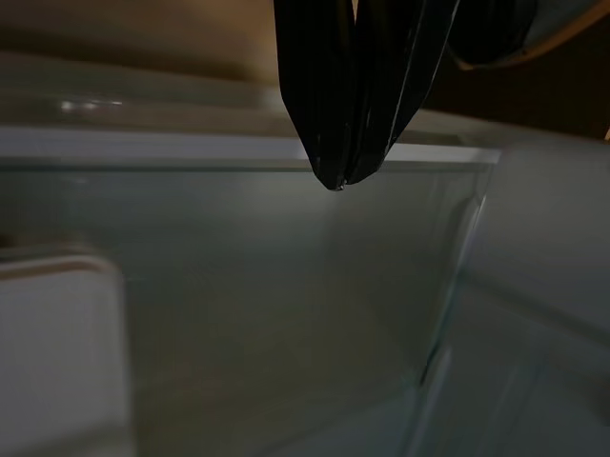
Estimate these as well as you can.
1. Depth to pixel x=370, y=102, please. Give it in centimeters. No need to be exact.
7 centimeters.
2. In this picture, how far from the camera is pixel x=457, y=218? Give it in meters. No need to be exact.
0.36 meters.
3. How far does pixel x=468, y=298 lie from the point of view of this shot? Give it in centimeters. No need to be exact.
36 centimeters.
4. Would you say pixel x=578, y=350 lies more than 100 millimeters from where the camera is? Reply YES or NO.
YES.
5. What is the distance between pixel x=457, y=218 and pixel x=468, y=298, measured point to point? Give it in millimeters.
79 millimeters.
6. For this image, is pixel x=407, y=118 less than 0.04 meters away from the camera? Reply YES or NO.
NO.
